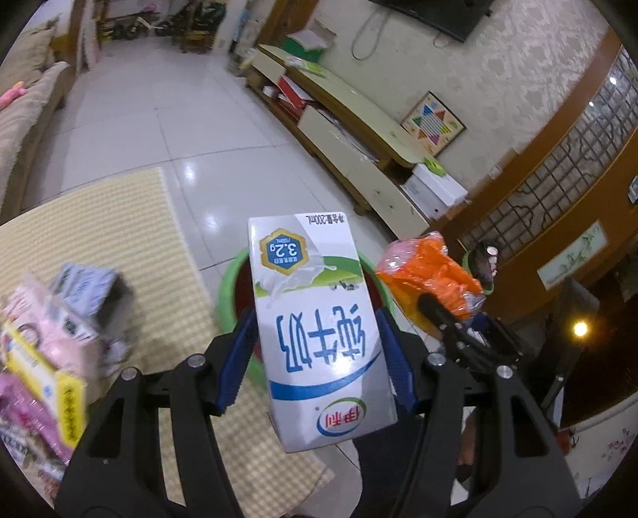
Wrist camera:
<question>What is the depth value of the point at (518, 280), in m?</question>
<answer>0.964 m.</answer>
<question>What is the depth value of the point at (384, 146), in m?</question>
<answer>1.000 m.</answer>
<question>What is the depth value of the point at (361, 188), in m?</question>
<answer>1.192 m.</answer>
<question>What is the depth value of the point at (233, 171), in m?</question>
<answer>1.045 m.</answer>
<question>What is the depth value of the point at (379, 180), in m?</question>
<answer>1.101 m.</answer>
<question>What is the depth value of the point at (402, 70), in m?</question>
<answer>1.122 m.</answer>
